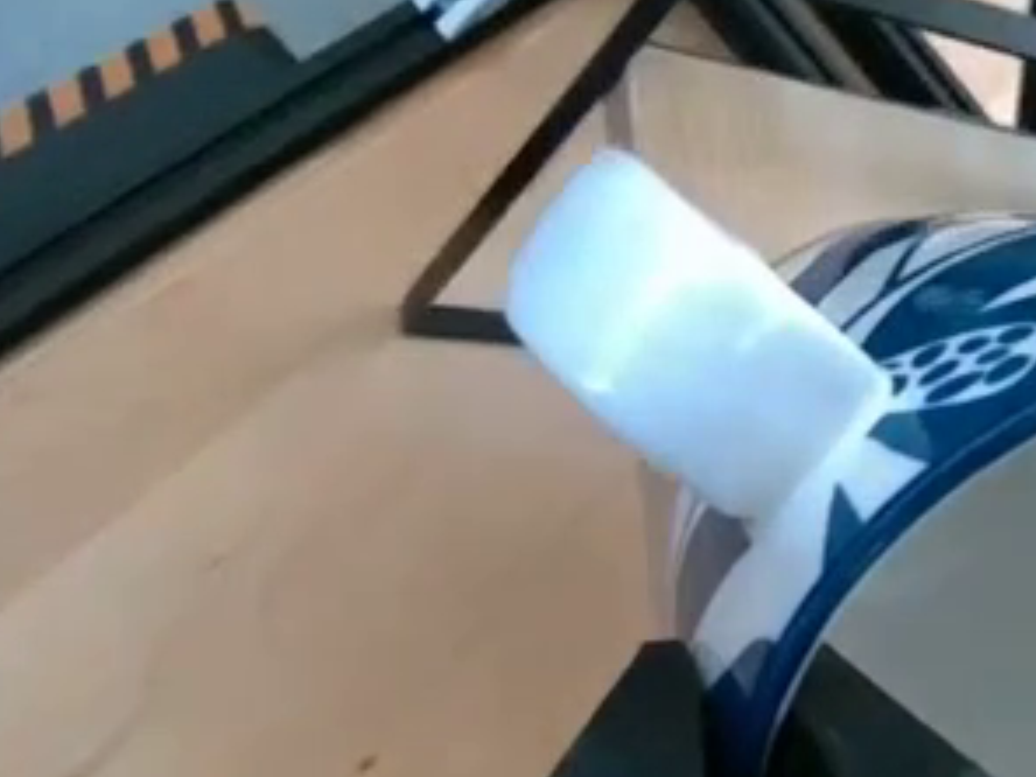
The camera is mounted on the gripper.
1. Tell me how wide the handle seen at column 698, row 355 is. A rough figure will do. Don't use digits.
Two centimetres
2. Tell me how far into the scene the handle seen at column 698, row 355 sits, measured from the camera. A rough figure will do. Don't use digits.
Nine centimetres
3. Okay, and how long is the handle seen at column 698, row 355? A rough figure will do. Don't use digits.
Three centimetres
